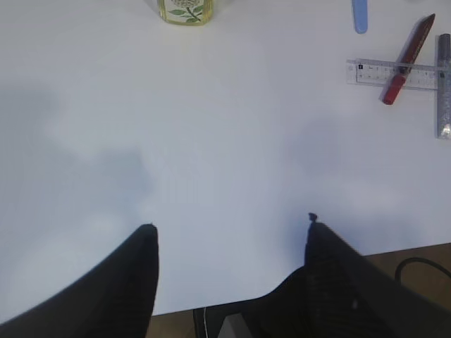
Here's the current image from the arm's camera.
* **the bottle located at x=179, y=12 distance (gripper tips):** 31.3 centimetres.
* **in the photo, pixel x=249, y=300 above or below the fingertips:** Below.
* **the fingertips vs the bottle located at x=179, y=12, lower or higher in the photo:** Lower.
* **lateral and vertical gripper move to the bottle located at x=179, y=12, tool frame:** 5.4 centimetres to the left; 8.4 centimetres up.
